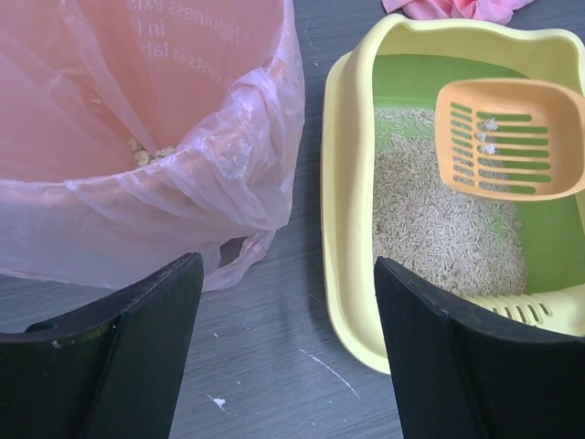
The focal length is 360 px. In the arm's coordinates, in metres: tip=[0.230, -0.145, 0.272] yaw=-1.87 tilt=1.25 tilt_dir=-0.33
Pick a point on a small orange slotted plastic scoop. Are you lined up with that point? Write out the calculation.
Small orange slotted plastic scoop: at (508, 134)
Spot straight below the gripper: (264, 320)
Offset right in the picture ~ 0.186 m
Offset up in the picture ~ 0.132 m
Picture right, in the arm's axes = (cos(yaw), sin(yaw)) = (cos(-1.87), sin(-1.87)) = (-0.295, -0.956)
Picture up, in the arm's axes = (-sin(yaw), cos(yaw)) = (0.956, -0.295)
Move = offset right * picture right + offset up * picture up = 0.186 * (-0.295, -0.956) + 0.132 * (0.956, -0.295) = (0.071, -0.217) m
Target = tip + move = (0.230, -0.145) + (0.071, -0.217) = (0.301, -0.362) m
Distance to move = sqrt(0.071**2 + (-0.217)**2) = 0.228 m
Lined up (within 0.02 m)? 0.228 >= 0.02, so no
